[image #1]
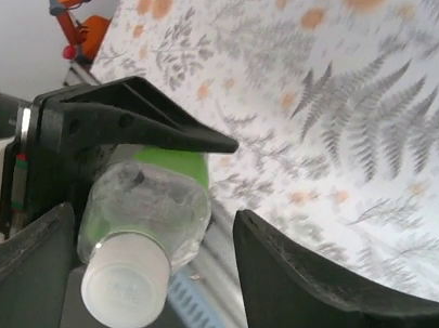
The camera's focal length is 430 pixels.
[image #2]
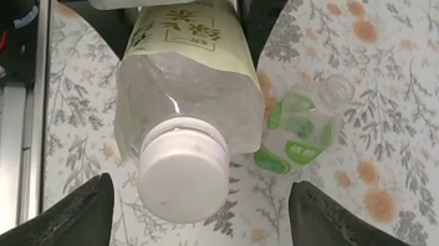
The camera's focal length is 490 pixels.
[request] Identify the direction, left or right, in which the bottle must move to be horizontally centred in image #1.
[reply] Right.
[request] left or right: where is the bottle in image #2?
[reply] Right.
